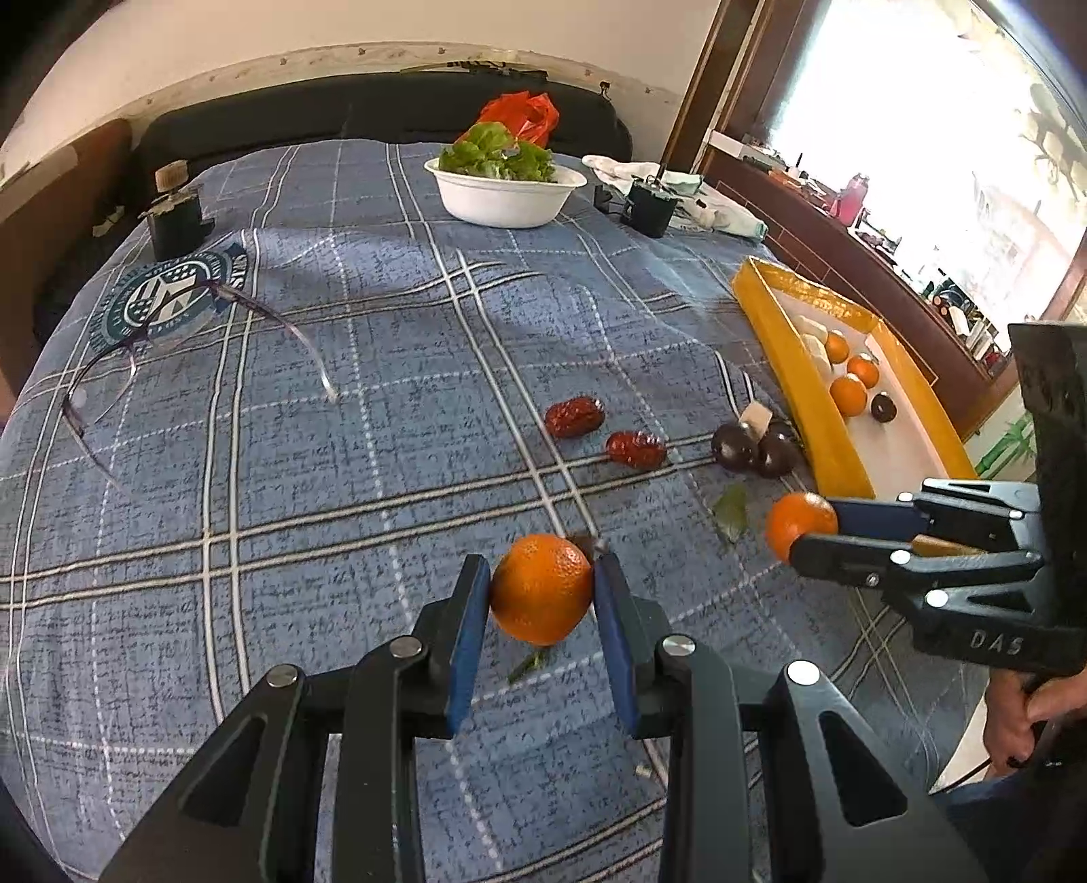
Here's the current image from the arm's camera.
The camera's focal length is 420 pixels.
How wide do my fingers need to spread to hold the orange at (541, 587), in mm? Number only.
27
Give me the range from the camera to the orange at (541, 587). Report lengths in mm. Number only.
105
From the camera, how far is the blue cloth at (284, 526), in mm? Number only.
150
